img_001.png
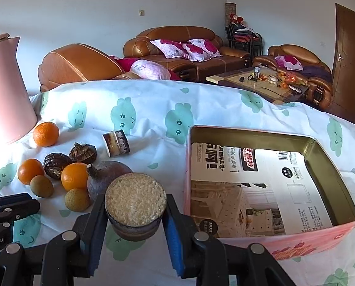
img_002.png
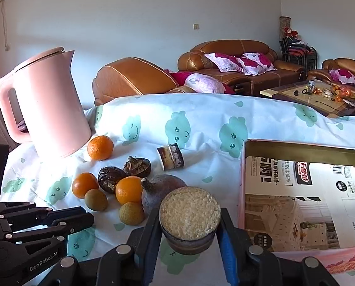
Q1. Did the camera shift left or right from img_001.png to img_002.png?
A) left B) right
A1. A)

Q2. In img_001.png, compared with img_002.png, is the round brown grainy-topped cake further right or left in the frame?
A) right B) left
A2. B)

